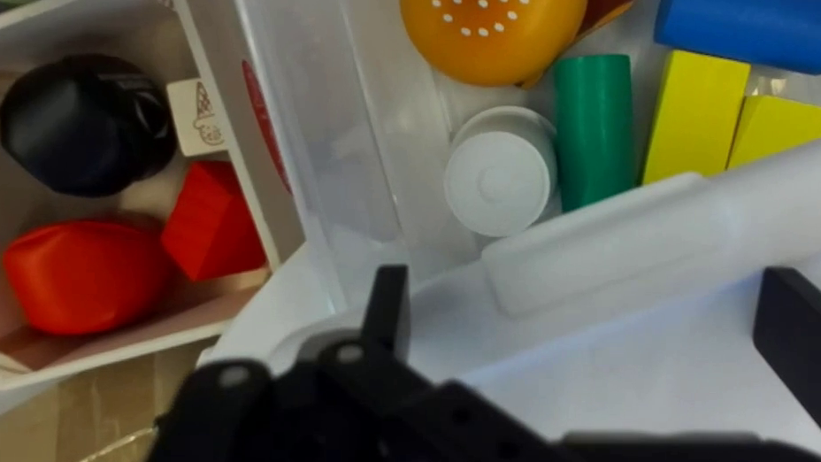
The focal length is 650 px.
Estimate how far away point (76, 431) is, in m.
0.276
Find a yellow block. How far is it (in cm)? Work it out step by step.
Position in the image: (703, 80)
Edge pixels: (655, 115), (733, 132)
Apparent span = sqrt((733 - 655)**2 + (132 - 115)**2) = 80 px
True span ~ 3.0 cm
Depth = focal length * true span / apparent span = 650 * 3.0 / 80 = 24.4 cm
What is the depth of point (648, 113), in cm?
26.1
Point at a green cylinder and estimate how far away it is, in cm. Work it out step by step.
Position in the image: (593, 77)
Edge pixels: (558, 134), (634, 131)
Apparent span = sqrt((634 - 558)**2 + (134 - 131)**2) = 76 px
True span ~ 2.8 cm
Depth = focal length * true span / apparent span = 650 * 2.8 / 76 = 23.9 cm
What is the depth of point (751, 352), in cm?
16.2
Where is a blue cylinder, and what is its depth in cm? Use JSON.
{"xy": [747, 18], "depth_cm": 22.4}
